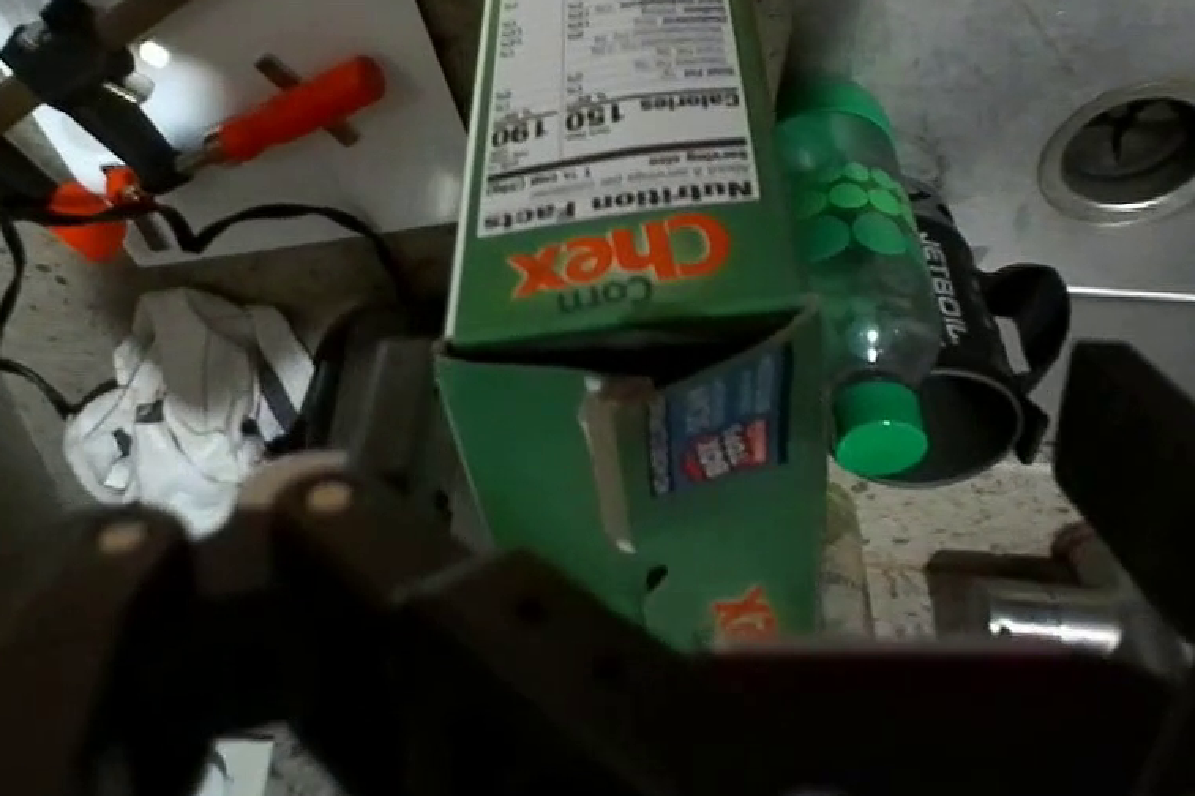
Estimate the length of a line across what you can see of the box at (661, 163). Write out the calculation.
Real span: about 5.7 cm
Opposite edges: (467, 176), (774, 156)
Span in pixels = sqrt((774 - 467)^2 + (176 - 156)^2) = 308 px
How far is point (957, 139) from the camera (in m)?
0.72
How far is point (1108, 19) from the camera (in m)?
0.66
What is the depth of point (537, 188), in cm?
21.2
